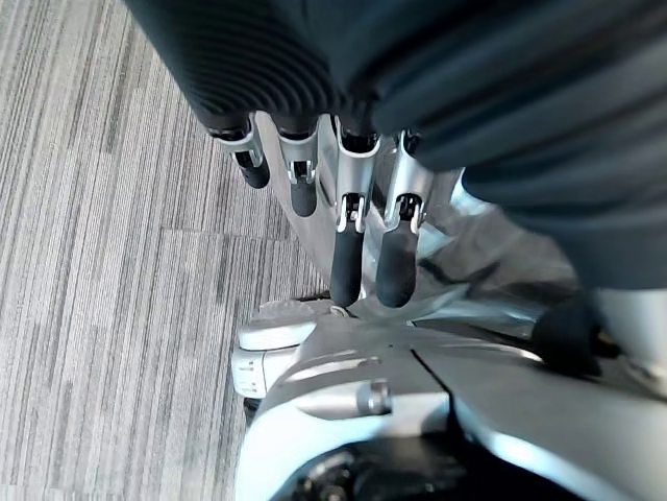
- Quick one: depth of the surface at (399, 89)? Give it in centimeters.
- 6.1 cm.
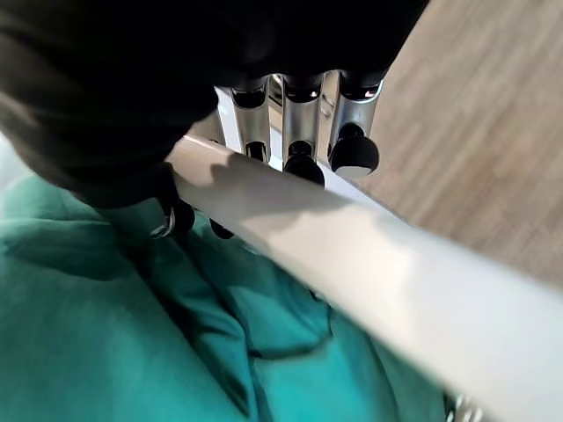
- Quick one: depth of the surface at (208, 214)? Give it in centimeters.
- 10.5 cm.
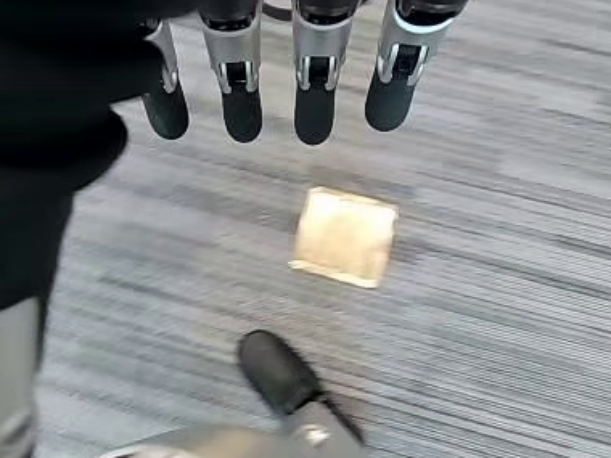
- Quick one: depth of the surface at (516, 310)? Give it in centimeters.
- 59.3 cm.
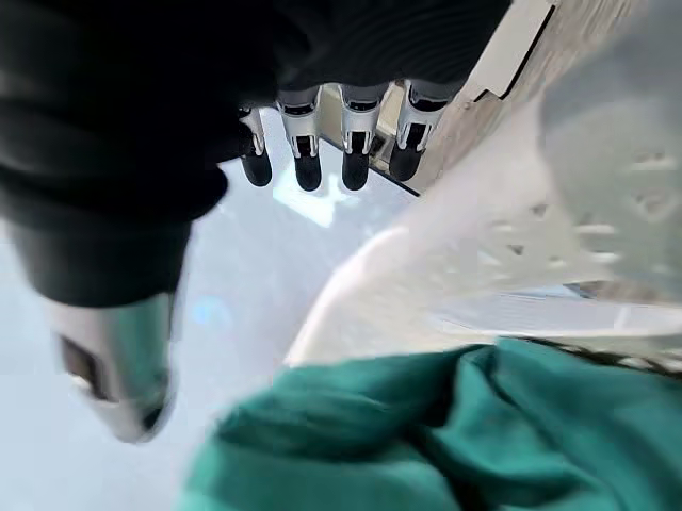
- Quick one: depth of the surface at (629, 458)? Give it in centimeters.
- 8.9 cm.
